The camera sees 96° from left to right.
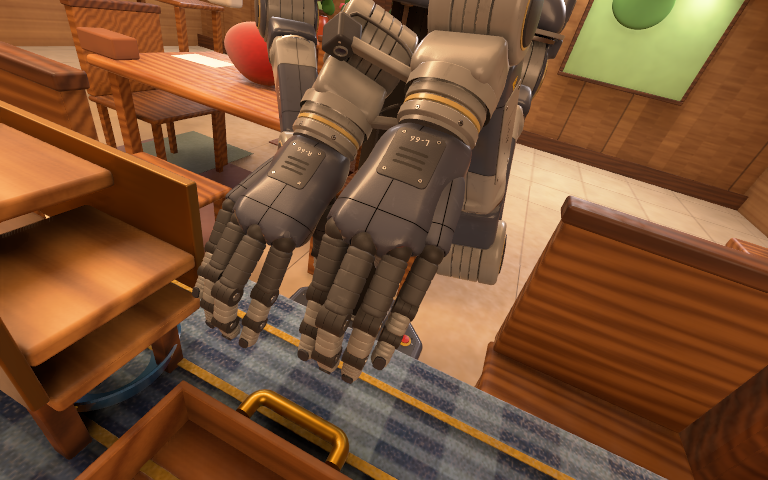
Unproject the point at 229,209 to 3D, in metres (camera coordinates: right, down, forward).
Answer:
(-0.123, -0.024, 0.275)

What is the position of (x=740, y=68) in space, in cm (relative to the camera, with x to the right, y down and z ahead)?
(367.6, -176.9, 357.1)

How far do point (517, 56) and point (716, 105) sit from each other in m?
5.16

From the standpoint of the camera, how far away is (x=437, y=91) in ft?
0.73

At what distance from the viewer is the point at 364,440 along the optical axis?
1.204 ft

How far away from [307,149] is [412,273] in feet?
0.47

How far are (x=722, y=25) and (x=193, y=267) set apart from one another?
5.11 m

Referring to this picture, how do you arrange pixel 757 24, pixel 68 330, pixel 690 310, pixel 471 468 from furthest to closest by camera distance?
1. pixel 757 24
2. pixel 690 310
3. pixel 471 468
4. pixel 68 330

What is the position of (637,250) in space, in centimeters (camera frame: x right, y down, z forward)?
(49.3, 2.0, 67.4)

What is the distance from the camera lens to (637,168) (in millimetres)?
4219

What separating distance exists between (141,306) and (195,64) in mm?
1901

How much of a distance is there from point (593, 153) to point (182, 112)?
14.622 ft

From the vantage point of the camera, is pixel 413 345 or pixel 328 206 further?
pixel 413 345

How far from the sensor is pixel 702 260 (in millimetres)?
634

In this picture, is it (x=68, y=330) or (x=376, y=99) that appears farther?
(x=376, y=99)

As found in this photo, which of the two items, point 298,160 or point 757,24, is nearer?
point 298,160

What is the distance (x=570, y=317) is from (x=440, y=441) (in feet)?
1.81

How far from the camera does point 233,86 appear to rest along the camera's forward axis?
5.145ft

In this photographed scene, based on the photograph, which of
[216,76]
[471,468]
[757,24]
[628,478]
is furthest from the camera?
[757,24]

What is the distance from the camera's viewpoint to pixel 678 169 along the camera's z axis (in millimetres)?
4157

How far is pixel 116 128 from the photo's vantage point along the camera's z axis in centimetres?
262.9

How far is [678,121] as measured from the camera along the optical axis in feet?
12.97

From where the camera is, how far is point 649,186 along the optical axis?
4153 millimetres
